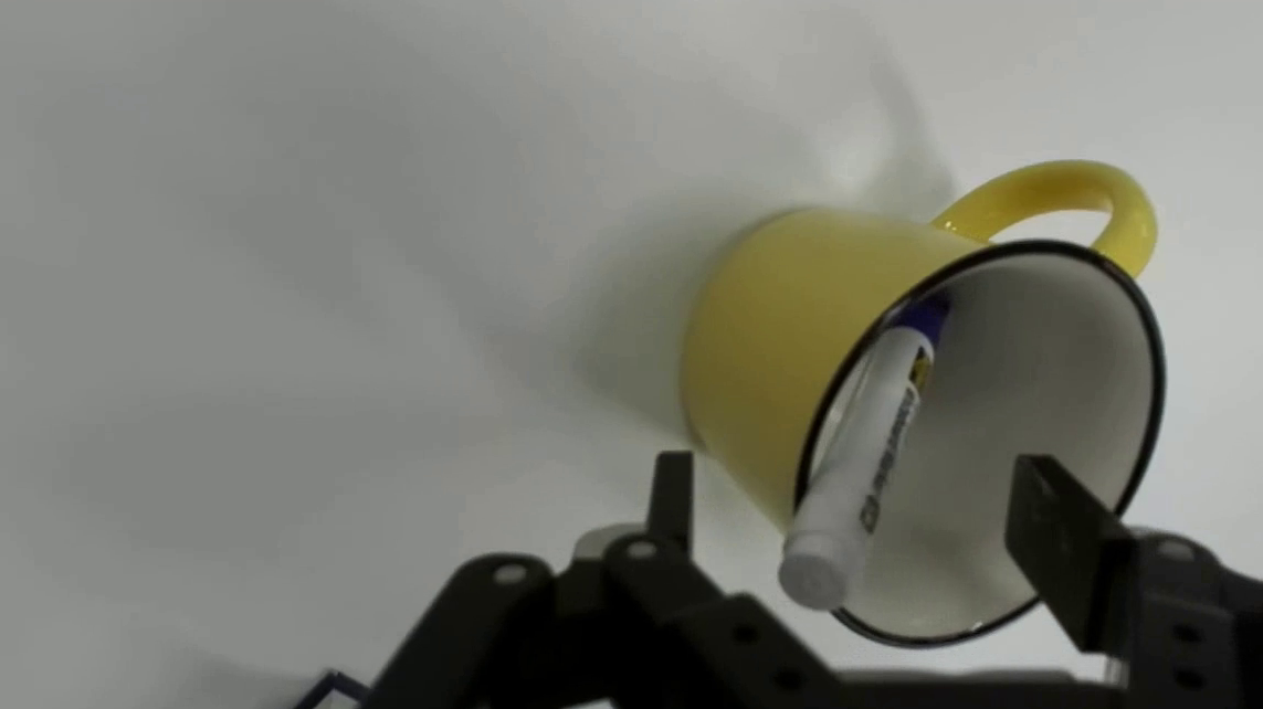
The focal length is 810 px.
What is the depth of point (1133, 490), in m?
0.194
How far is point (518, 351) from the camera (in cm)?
21.7
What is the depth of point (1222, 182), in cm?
29.0
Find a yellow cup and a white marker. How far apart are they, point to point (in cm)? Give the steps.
Yellow cup: pixel (1046, 371), depth ≈ 20.7 cm
White marker: pixel (841, 509), depth ≈ 14.5 cm
Offset in the image plane ≈ 6.8 cm
Depth offset = 20.7 − 14.5 = 6.2 cm
Total distance = √(offset in the image plane² + depth offset²) = √(6.8² + 6.2²) = 9.2 cm
